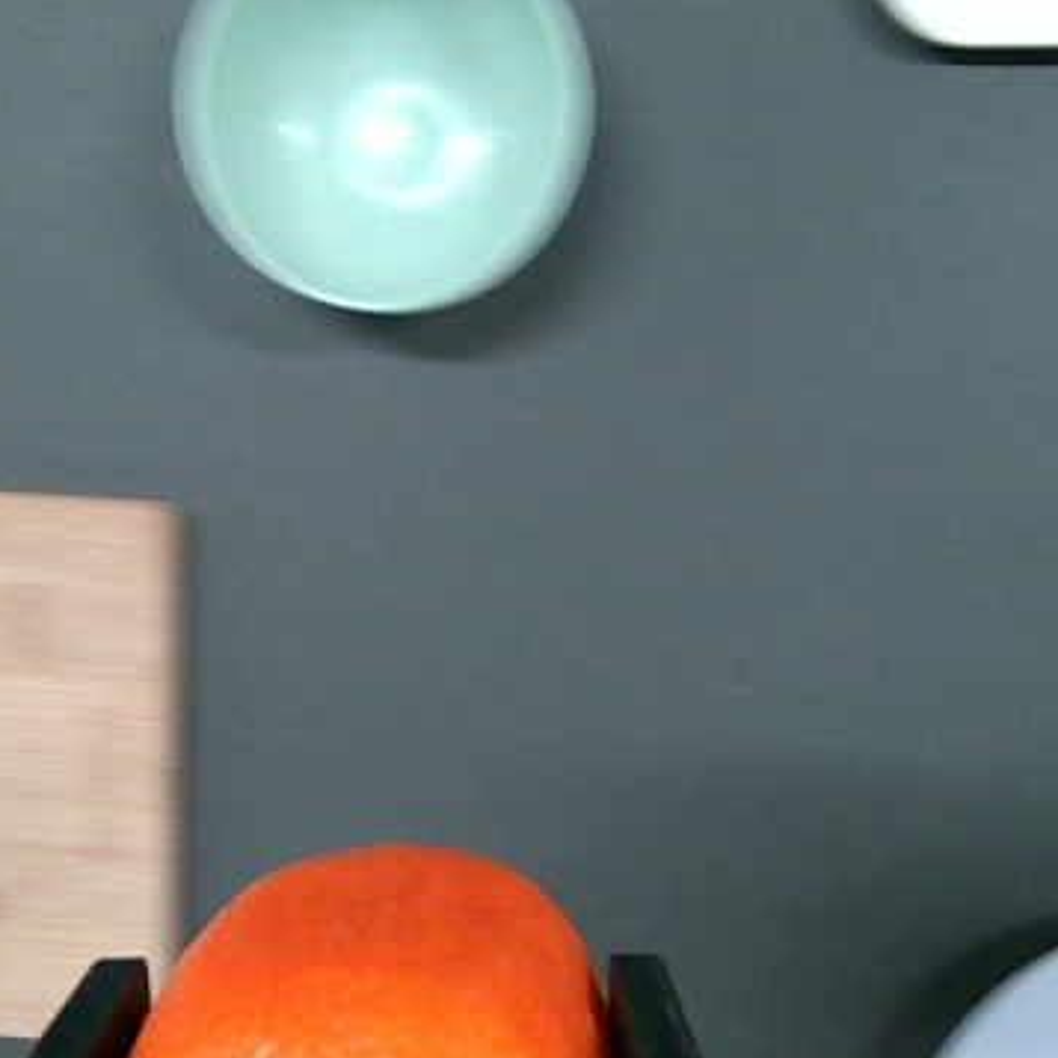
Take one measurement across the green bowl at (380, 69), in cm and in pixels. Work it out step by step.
True span ≈ 14.3 cm
Edge pixels: (176, 106), (591, 106)
Apparent span = 591 - 176 = 415 px
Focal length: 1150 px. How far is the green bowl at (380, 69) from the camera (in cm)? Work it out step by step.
Depth = focal length · true span / apparent span = 1150 · 14.3 / 415 = 39.6 cm
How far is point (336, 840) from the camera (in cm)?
49.4
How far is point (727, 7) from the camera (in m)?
0.43
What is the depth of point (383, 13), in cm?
41.7
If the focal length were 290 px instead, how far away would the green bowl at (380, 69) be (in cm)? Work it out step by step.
Depth = focal length · true span / apparent span = 290 · 14.3 / 415 = 10.0 cm
